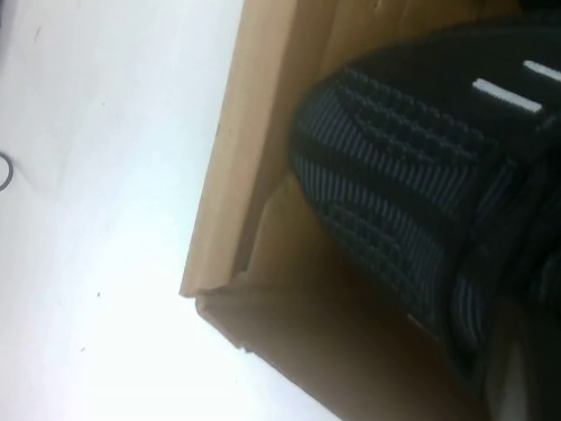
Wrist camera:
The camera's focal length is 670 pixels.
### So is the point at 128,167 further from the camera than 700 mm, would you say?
no

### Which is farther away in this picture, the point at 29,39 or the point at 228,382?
The point at 29,39, by depth.

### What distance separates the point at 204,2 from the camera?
487 mm from the camera.

